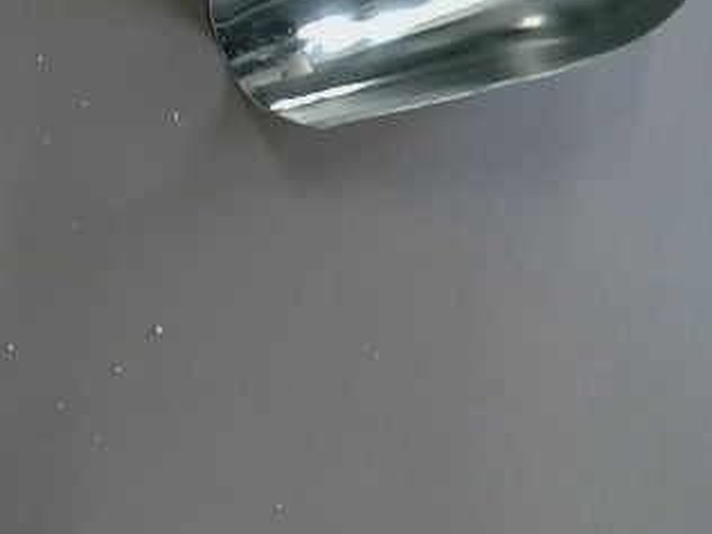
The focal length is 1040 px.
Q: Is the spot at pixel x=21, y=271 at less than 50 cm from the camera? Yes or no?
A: yes
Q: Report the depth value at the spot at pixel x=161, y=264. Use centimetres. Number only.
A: 30.7
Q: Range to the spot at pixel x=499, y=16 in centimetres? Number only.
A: 30.3
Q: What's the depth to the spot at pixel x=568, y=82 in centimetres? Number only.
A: 33.1
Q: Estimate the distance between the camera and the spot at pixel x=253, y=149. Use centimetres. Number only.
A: 31.3
